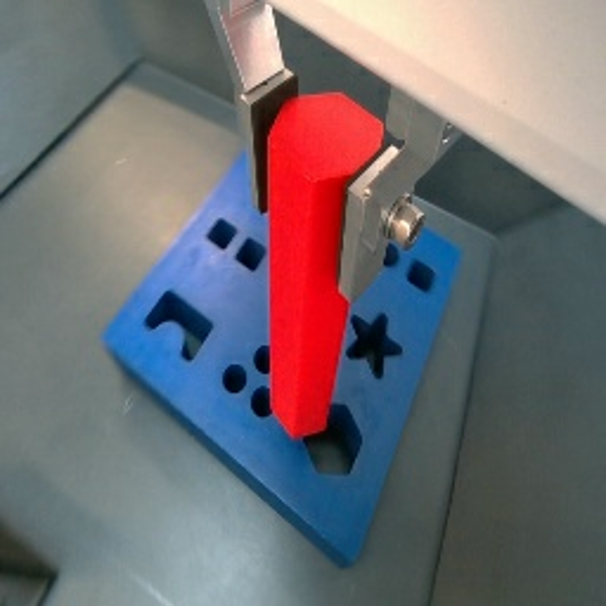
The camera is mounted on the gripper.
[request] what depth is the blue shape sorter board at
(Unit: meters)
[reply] 0.338 m
